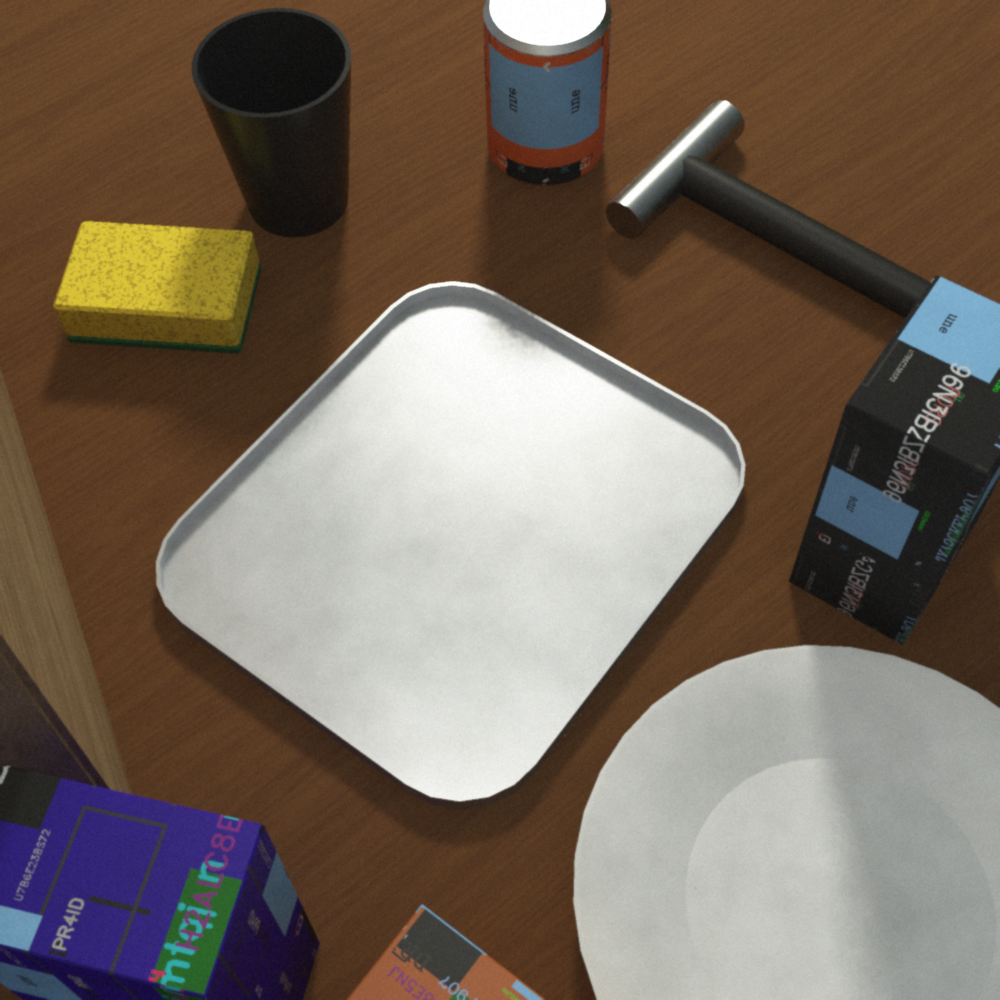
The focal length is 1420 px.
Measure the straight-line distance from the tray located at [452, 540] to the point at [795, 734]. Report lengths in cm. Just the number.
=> 20.2
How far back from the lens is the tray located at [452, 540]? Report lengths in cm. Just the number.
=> 74.9
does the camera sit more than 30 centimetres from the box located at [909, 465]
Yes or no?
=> yes
